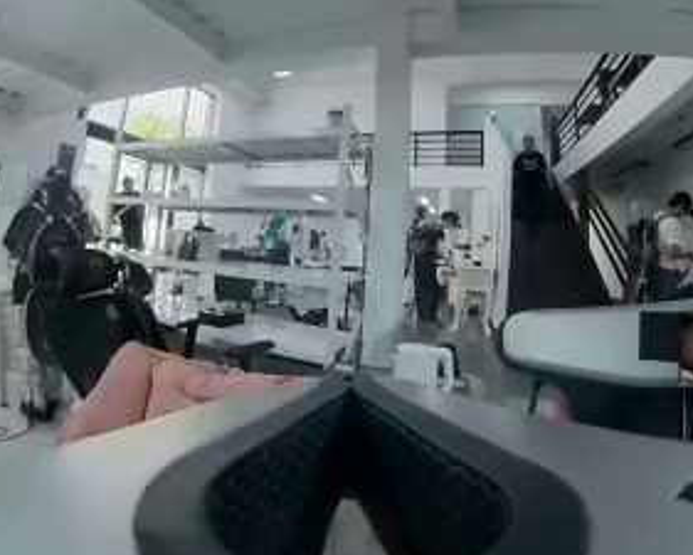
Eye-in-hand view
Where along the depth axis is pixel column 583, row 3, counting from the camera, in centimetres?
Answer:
approximately 177.8 cm
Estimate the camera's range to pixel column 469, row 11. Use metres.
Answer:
approximately 2.045 m
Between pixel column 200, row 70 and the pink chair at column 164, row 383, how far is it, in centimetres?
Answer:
approximately 295.4 cm
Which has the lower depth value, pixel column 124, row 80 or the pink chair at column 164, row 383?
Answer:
the pink chair at column 164, row 383
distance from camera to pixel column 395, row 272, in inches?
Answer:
approximately 92.0 in
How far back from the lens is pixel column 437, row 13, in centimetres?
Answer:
approximately 211.7 cm
